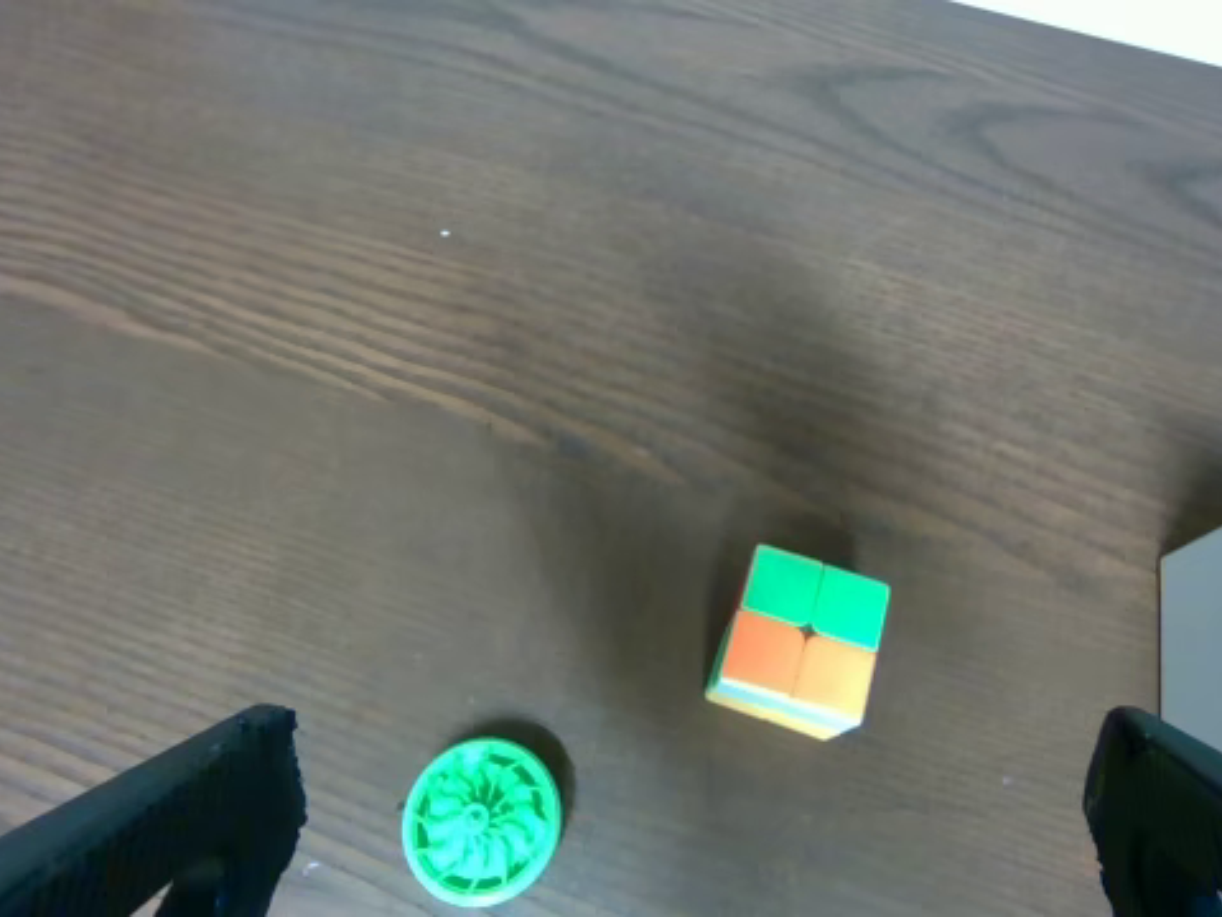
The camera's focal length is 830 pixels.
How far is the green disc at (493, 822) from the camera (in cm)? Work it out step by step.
True size: about 5.2 cm
Endpoints: (403, 822), (561, 822)
Apparent size = 561 - 403 = 158 px
Depth = focal length * true size / apparent size = 830 * 5.2 / 158 = 27.3 cm
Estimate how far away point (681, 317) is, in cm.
38.6
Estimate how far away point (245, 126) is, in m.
0.414
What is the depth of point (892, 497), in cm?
35.6
